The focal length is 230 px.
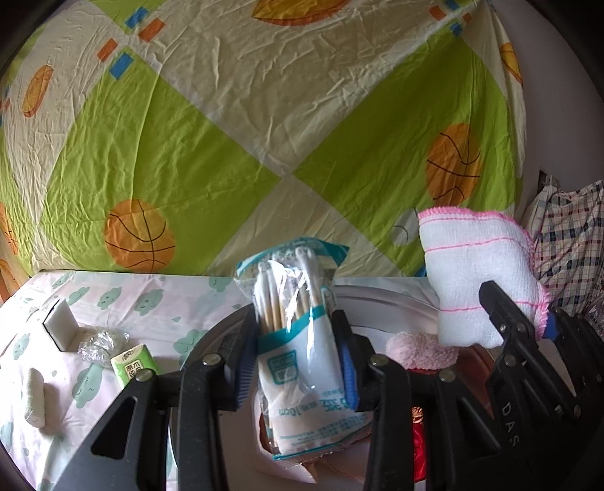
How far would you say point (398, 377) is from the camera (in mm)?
67

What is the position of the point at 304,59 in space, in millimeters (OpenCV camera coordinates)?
(12, -261, 220)

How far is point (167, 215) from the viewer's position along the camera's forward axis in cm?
30.6

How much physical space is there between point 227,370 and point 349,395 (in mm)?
46

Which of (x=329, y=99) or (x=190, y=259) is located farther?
(x=190, y=259)

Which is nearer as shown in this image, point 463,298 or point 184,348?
point 463,298

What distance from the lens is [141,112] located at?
223 millimetres

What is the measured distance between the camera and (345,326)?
10.0cm

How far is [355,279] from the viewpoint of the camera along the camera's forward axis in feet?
1.28

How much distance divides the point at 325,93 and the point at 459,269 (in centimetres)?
26.5

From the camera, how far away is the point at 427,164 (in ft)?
1.03

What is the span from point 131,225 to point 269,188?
23.4cm

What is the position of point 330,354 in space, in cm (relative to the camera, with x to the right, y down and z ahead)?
(1.4, 3.9, 8.7)

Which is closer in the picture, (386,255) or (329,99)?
(329,99)

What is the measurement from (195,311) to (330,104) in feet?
1.12

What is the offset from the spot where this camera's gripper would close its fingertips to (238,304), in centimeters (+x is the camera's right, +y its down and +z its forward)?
(-8.3, 3.2, 19.4)

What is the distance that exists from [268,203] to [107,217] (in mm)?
281

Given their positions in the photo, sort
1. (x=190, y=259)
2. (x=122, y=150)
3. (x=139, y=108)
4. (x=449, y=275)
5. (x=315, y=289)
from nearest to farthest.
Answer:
(x=315, y=289)
(x=449, y=275)
(x=139, y=108)
(x=122, y=150)
(x=190, y=259)

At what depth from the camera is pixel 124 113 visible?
21.7 cm

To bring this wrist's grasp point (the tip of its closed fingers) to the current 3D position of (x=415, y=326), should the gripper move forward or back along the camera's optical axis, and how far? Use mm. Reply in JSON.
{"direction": "forward", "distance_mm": 107}

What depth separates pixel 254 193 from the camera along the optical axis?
31.4cm

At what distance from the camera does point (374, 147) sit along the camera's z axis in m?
0.30

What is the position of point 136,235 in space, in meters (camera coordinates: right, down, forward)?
(-0.260, -0.038, 0.313)

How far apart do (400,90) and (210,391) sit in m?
0.39

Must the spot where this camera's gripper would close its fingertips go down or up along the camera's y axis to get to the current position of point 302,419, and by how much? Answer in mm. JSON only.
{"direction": "down", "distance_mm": 31}

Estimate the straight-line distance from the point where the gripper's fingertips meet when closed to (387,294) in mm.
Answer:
159

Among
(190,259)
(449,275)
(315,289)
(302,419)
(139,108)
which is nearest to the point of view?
(302,419)
